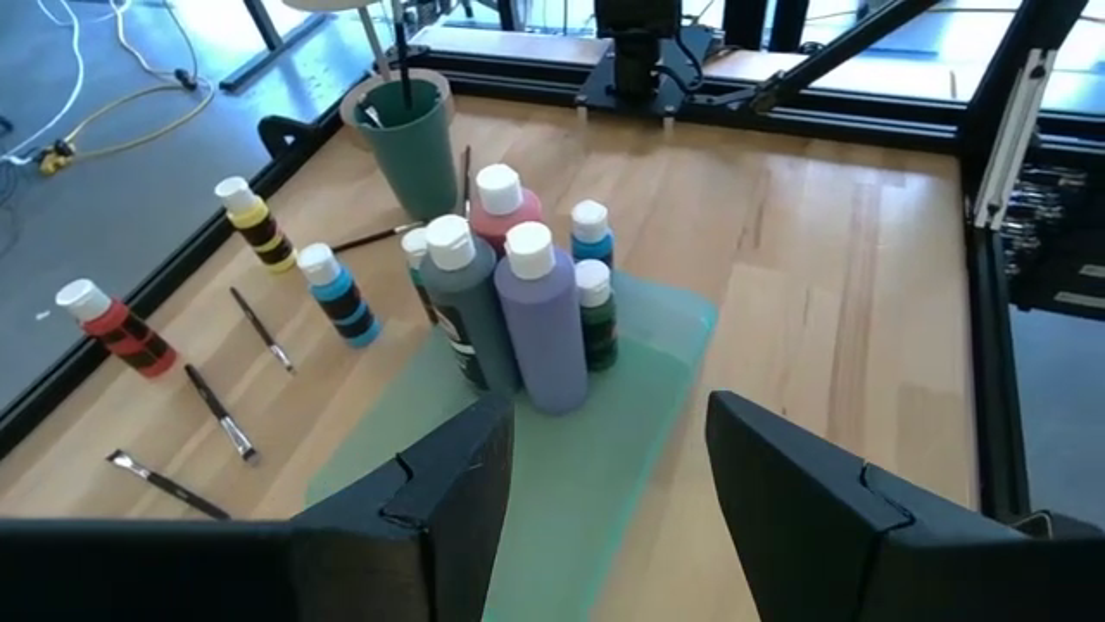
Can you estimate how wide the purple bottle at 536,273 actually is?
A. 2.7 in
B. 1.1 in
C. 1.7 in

C.

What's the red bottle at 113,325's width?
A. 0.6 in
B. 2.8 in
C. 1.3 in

C.

